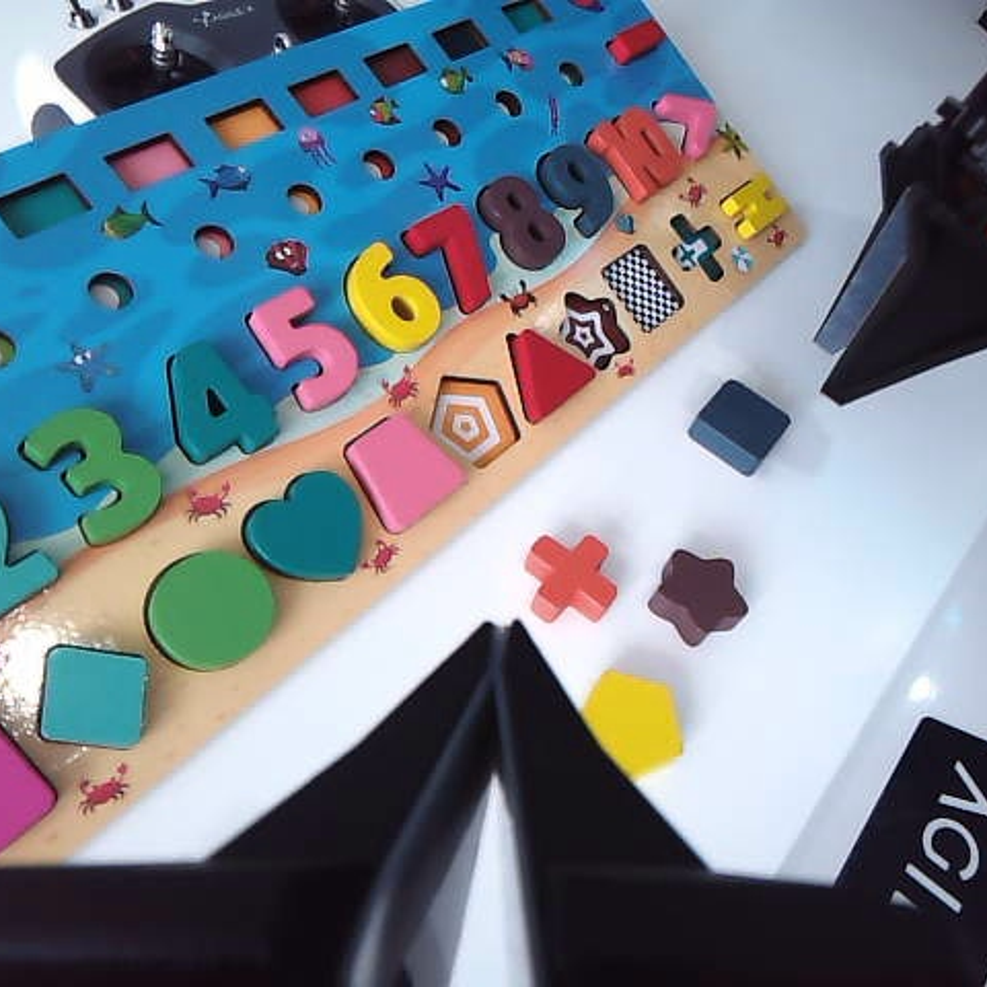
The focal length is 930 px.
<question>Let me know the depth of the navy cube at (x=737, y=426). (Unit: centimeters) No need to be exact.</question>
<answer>The camera is 40 cm from the navy cube at (x=737, y=426).</answer>
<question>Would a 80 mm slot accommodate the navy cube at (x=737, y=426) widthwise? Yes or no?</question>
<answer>Yes.</answer>
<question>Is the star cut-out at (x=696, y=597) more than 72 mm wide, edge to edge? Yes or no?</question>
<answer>No.</answer>
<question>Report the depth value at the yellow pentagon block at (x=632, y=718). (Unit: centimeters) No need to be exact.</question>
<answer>Somewhere near 35 cm.</answer>
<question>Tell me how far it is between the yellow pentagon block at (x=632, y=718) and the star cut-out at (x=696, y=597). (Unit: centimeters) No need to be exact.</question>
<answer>About 5 cm apart.</answer>
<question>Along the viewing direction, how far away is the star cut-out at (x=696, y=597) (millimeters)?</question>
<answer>Somewhere near 367 mm.</answer>
